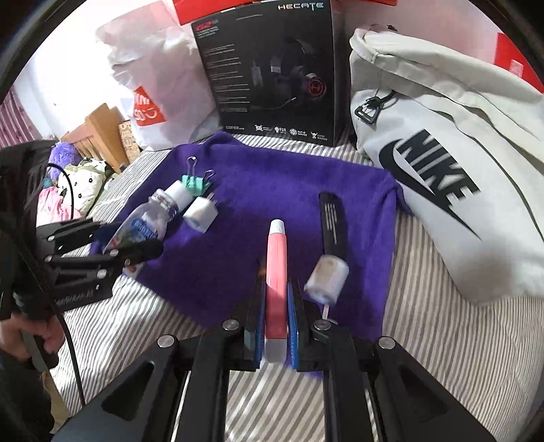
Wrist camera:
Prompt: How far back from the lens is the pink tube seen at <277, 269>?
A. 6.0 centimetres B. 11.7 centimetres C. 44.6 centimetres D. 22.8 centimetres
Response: B.

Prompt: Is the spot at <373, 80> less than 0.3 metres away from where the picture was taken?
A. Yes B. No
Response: A.

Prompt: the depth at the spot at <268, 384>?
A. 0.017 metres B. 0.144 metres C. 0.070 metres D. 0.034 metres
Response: B.

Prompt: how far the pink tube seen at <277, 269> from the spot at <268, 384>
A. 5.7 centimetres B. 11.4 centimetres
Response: B.

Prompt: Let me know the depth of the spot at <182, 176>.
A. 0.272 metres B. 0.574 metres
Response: A.

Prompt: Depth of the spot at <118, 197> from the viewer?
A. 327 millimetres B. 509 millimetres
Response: A.

